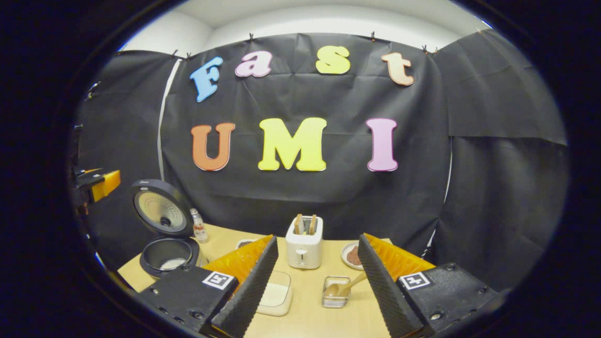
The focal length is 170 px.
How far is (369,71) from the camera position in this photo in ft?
2.647

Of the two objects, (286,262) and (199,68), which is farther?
(199,68)

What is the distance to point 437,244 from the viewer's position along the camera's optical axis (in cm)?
71.0

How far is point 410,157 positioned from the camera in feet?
2.632

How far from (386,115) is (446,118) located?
17.98 inches

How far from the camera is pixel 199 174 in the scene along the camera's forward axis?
36.41 inches

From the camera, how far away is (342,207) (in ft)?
2.879

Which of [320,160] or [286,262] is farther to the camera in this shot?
[320,160]

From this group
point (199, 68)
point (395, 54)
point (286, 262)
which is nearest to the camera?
point (286, 262)

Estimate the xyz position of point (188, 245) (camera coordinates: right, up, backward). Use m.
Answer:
(-0.353, -0.259, -0.383)

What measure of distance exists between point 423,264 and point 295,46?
49.57 inches

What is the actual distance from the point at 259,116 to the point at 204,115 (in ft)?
1.244

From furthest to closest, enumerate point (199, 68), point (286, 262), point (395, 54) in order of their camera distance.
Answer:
point (199, 68) → point (395, 54) → point (286, 262)

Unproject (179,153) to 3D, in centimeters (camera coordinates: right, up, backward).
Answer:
(-81.7, 12.3, -91.3)

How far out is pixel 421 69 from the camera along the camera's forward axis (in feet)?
2.369

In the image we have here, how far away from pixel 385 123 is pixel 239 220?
3.472 feet

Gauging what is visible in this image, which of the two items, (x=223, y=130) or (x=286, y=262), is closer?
(x=286, y=262)

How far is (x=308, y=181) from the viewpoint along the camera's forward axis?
2.958ft

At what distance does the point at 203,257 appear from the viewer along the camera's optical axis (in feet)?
1.321

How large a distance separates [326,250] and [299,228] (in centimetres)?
21.2

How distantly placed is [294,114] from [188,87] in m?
0.845

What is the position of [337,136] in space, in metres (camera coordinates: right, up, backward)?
(0.194, 0.198, -0.876)

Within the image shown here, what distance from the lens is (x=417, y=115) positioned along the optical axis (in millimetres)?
774
